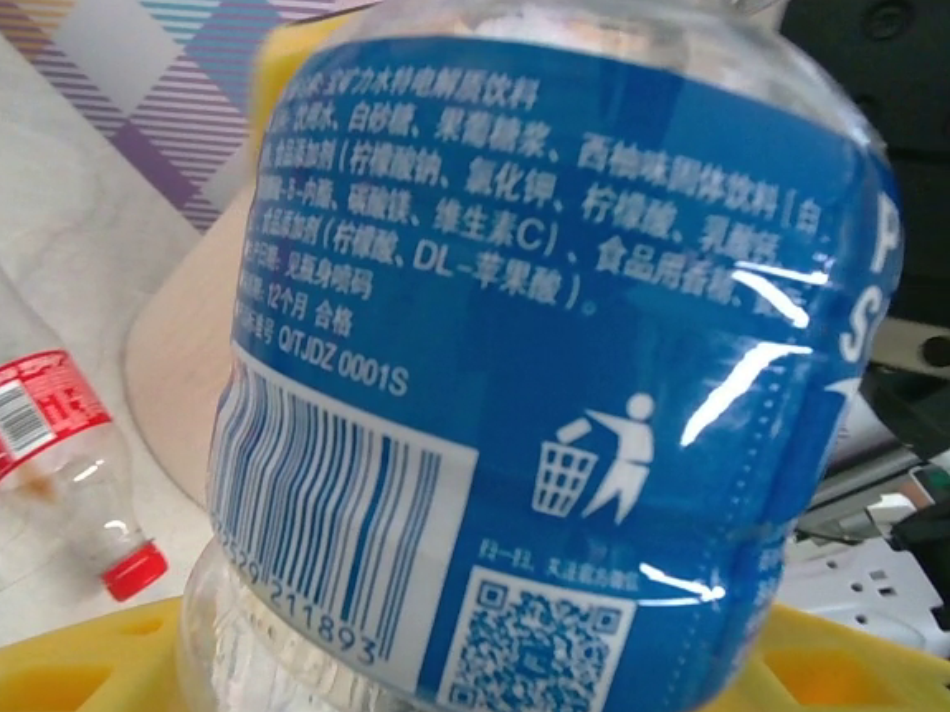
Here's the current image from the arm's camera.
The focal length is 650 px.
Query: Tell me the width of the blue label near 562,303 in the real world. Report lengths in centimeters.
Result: The blue label near 562,303: about 6.4 cm.
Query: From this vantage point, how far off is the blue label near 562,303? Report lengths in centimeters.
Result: Its depth is about 5.5 cm.
